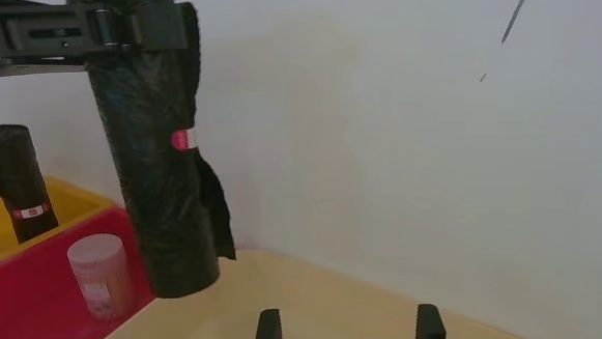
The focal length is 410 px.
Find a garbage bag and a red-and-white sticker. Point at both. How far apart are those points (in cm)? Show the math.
Garbage bag: pixel (143, 90), depth: about 19.0 cm
Red-and-white sticker: pixel (182, 138), depth: about 20.8 cm
Difference across the image: about 2.2 cm
Depth difference = 20.8 - 19.0 = 1.8 cm
Distance = sqrt(difference across the image^2 + depth difference^2) = sqrt(2.2^2 + 1.8^2) = 2.8 cm
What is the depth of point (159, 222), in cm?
21.8
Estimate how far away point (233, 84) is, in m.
0.36
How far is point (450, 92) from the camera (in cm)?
28.2
